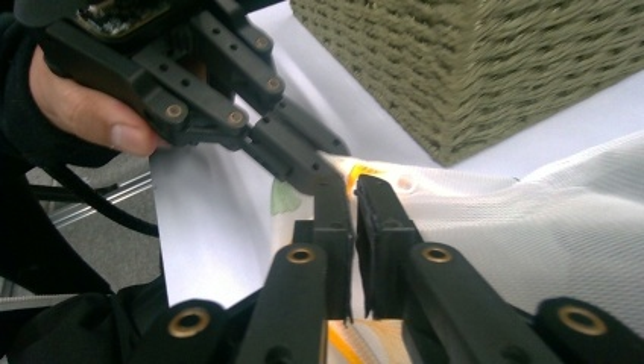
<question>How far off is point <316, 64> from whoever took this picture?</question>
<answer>approx. 0.290 meters</answer>
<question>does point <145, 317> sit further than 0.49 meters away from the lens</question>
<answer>no</answer>
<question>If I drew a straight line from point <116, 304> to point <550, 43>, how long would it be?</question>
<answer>approx. 0.358 meters</answer>
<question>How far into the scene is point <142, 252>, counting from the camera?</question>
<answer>approx. 1.121 meters</answer>
